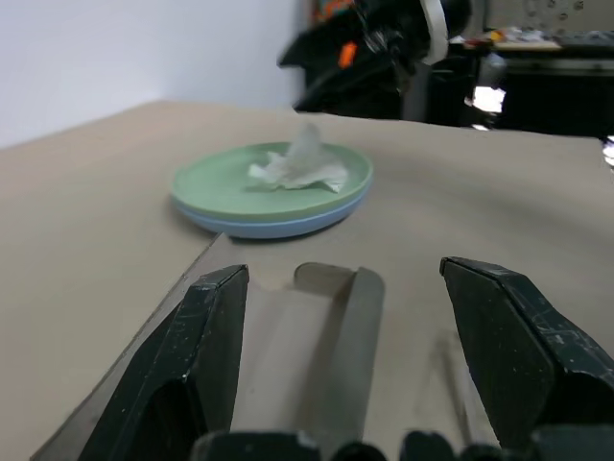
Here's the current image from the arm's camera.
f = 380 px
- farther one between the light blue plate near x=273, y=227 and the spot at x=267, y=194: The spot at x=267, y=194
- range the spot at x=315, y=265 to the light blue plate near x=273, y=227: 6.1 cm
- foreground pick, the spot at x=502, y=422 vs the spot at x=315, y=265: The spot at x=502, y=422
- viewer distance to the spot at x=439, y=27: 25.2 cm
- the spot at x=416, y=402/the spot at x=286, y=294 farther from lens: The spot at x=286, y=294
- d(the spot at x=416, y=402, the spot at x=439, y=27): 23.4 cm
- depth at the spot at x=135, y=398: 5.7 cm
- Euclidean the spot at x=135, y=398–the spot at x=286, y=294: 18.8 cm
